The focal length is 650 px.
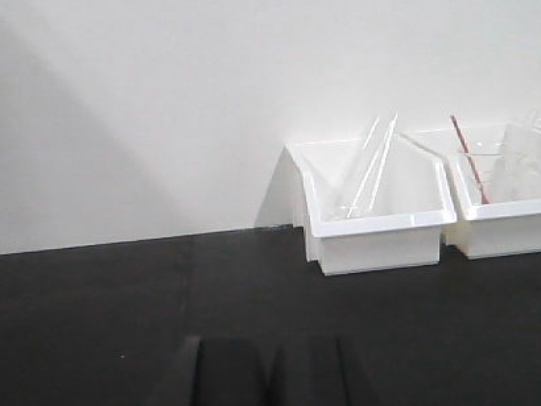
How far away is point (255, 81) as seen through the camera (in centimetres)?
85.6

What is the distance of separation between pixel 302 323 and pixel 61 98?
45.3 centimetres

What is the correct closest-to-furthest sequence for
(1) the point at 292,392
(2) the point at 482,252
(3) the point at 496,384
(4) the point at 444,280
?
(1) the point at 292,392 → (3) the point at 496,384 → (4) the point at 444,280 → (2) the point at 482,252

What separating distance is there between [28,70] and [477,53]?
0.581 meters

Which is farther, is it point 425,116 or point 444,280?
point 425,116

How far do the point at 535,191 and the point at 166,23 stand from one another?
50.0 cm

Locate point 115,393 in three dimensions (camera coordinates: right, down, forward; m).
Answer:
(-0.122, 0.150, 0.512)

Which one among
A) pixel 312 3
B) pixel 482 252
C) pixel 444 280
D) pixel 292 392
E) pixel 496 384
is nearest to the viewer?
pixel 292 392

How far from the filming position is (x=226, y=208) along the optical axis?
90.0 centimetres

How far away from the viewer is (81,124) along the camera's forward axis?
85.1 cm

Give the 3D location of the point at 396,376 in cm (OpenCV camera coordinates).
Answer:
(9.7, 13.4, 50.2)

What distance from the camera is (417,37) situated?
33.88 inches

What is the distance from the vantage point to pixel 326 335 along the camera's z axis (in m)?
0.579

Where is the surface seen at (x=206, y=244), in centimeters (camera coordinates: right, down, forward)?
(-8.3, 5.4, 84.8)

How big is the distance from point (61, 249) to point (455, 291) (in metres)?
0.522

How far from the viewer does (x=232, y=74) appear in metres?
0.852

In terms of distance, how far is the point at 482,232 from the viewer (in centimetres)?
70.9

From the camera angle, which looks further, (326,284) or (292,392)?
(326,284)

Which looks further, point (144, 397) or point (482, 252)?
point (482, 252)

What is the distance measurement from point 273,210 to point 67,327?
13.92 inches

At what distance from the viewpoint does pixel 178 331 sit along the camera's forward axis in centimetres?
61.0

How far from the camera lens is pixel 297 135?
2.891 feet

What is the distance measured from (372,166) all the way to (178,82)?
0.916 feet
